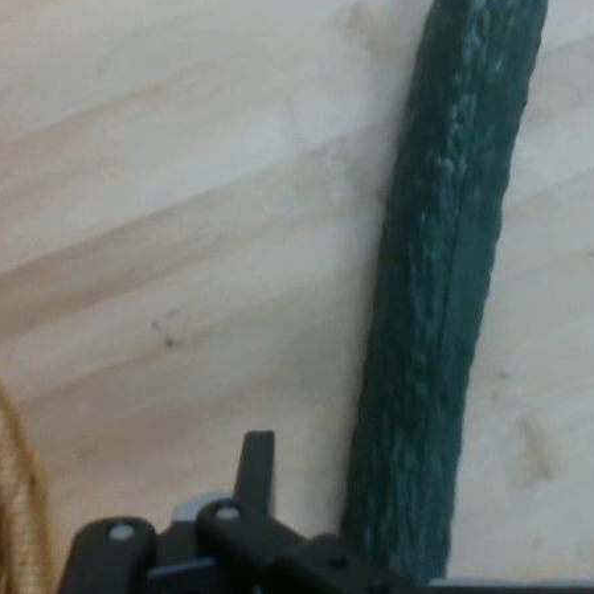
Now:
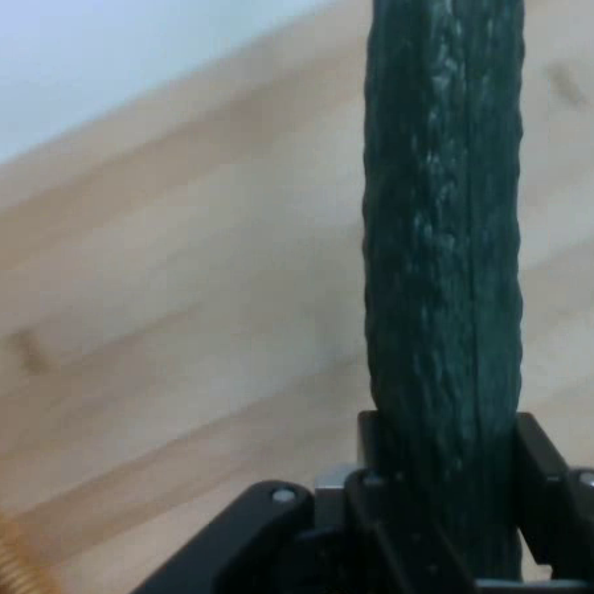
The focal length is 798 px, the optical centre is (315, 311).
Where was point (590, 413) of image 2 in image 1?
[564, 218]
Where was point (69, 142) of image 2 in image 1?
out of view
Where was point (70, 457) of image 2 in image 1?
[14, 236]
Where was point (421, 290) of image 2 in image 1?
moved
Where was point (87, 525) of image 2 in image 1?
[29, 307]
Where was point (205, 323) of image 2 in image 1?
[165, 106]
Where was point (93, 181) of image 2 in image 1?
out of view
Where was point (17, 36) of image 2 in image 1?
out of view
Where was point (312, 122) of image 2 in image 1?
out of view
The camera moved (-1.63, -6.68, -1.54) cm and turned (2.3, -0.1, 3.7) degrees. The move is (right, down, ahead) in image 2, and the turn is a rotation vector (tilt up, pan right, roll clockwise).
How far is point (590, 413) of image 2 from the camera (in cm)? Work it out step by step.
In image 1: (564, 218)
Lens distortion: small
Without the rotation = (564, 218) rotated by (-2.3, 0.1, -3.7) degrees = (559, 234)
Parallax in y = 234 − 413 = -179 px
Pixels from centre = 234 − 311 = -77 px
Depth = (focal length × move down − pixels from centre × move ahead) ÷ parallax = (798 × (-6.68) − (-77) × (-1.54)) ÷ (-179) = (-5330.64 − 118.58) ÷ (-179) = -5449.22 ÷ (-179) = 30.4 cm
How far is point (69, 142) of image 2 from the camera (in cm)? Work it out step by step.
In image 1: out of view, so can't triangulate
Depth by eye ≈ 33.8 cm
